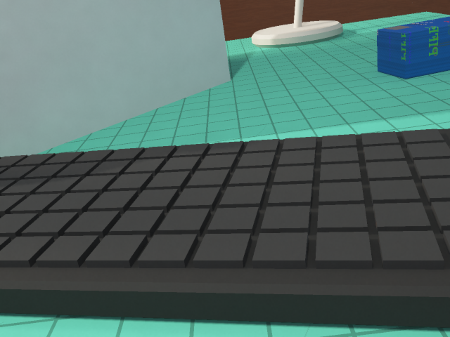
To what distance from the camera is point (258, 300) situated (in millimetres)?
135

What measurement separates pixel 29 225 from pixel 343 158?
0.449ft

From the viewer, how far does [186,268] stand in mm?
148

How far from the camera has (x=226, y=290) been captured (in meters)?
0.137

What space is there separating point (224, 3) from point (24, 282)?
3.587 m

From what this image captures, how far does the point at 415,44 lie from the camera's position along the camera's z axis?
378 mm

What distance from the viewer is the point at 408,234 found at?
0.467ft

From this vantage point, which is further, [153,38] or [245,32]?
[245,32]

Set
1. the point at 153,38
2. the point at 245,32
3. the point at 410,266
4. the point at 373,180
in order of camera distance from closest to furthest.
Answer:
1. the point at 410,266
2. the point at 373,180
3. the point at 153,38
4. the point at 245,32

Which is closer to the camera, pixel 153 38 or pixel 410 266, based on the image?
pixel 410 266

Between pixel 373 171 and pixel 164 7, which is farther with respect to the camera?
pixel 164 7

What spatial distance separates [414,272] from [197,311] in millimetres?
64

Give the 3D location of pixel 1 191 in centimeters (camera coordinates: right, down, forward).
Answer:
(-11.1, 1.1, 23.0)

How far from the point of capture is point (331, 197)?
17.2 centimetres

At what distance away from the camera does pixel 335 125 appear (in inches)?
11.90

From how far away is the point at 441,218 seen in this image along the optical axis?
14.8 cm

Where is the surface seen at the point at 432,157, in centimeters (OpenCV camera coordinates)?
(8.7, -0.5, 19.4)

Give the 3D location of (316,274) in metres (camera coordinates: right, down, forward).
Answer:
(0.027, 0.031, 0.136)

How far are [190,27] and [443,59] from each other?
0.730ft

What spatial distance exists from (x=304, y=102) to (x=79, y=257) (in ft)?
0.813

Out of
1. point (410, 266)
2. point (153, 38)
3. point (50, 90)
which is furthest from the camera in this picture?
point (153, 38)

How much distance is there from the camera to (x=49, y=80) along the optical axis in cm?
33.7
